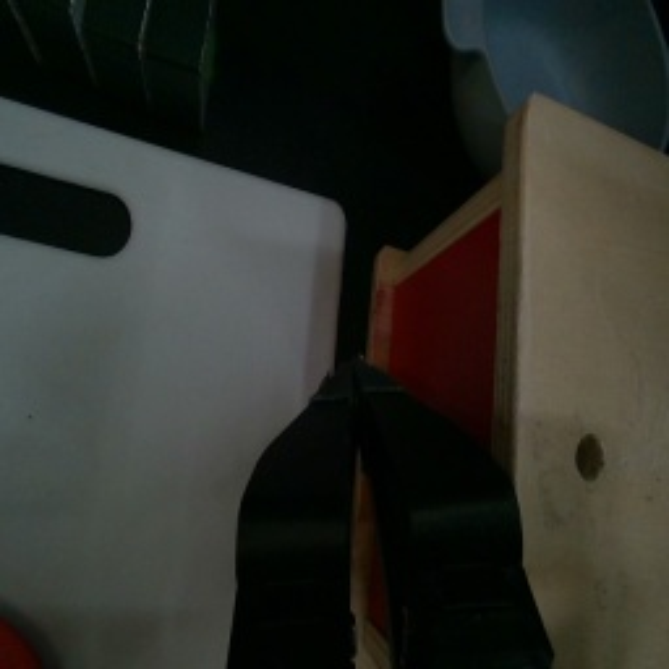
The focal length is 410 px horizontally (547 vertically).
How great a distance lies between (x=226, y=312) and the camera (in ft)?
0.598

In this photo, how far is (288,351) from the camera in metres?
0.187

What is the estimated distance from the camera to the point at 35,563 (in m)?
0.150

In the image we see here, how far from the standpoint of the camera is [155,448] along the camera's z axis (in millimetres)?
167

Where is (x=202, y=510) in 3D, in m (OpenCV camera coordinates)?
(-0.053, 0.054, 0.168)

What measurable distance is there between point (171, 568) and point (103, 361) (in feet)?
0.224

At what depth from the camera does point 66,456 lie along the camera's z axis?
158mm

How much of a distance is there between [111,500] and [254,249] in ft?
0.323

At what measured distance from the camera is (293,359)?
18.7 centimetres

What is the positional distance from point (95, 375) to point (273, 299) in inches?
3.03

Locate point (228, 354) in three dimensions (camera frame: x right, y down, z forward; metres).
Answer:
(-0.045, 0.006, 0.180)

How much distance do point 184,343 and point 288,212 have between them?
67 millimetres

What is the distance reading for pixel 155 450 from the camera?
0.546ft

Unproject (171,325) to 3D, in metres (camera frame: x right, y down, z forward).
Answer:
(-0.069, -0.003, 0.175)

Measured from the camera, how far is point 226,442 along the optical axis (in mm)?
175

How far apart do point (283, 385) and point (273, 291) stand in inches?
1.29

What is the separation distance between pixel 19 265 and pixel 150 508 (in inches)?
3.55

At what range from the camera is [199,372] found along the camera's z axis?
6.91 inches
